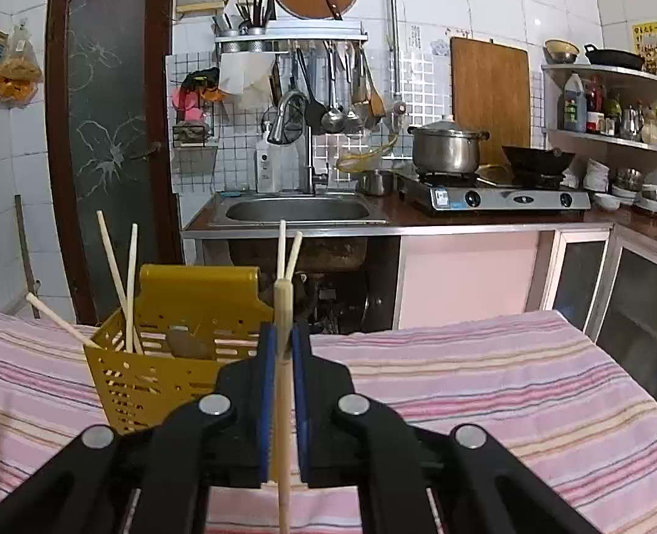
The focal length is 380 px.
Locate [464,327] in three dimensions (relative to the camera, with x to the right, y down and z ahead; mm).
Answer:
(193, 88, 510)

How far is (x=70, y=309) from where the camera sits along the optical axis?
5.392 feet

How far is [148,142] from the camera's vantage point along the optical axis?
1419 millimetres

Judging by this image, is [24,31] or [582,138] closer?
[24,31]

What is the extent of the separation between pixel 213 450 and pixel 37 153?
192.4 cm

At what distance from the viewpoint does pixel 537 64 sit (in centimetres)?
147.2

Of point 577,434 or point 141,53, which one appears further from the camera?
point 141,53

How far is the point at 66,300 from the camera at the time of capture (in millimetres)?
1623

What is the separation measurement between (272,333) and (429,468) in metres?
0.063

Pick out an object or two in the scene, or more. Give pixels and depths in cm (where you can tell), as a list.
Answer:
- striped tablecloth (495,382): 39.9 cm
- cabinets (649,308)

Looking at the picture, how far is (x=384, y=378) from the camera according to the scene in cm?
41.7

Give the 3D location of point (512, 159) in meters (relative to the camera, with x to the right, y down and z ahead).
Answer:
(0.743, -0.402, 1.340)

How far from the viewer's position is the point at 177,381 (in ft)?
0.822

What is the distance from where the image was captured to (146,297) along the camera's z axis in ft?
1.005

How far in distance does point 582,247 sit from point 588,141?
0.786 metres

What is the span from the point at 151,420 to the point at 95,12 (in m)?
1.770

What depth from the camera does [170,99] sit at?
4.433ft

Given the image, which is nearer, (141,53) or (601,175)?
(141,53)
